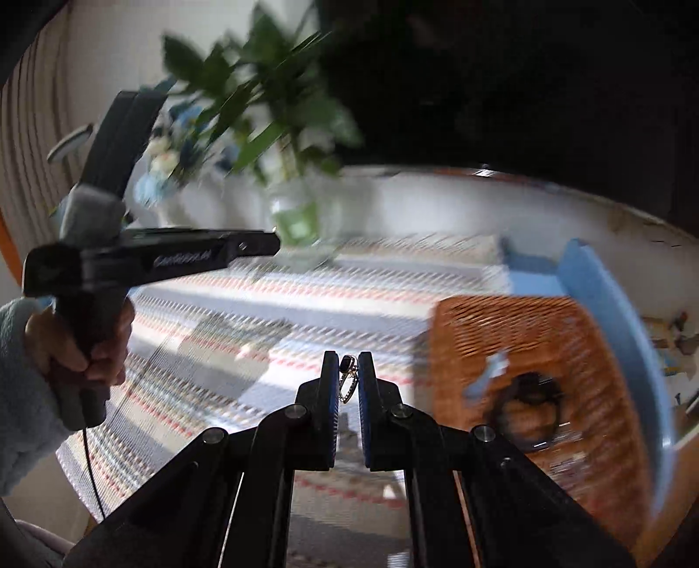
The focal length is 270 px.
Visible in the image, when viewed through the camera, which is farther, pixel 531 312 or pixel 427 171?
pixel 427 171

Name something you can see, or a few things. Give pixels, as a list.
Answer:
- dangling earring (348, 379)

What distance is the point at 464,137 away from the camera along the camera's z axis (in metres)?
0.239

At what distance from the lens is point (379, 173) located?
29.7cm

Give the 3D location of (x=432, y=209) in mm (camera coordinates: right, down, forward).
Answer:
(139, -132, 413)

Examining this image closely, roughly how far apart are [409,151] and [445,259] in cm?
19.8

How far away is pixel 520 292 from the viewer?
33.1cm

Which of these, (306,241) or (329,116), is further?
(306,241)

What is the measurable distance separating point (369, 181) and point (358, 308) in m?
0.211

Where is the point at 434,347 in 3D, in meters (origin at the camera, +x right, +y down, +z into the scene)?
(0.070, 0.047, 0.208)

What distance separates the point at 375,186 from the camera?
41.6cm

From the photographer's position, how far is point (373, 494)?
0.567ft

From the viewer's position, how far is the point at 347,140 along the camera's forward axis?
233 millimetres

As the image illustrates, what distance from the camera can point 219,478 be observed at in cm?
5.3

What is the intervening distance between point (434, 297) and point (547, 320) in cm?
15.6

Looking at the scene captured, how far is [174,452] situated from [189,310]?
0.248 meters

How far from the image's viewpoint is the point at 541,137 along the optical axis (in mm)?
203

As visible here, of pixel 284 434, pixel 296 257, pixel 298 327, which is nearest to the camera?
pixel 284 434
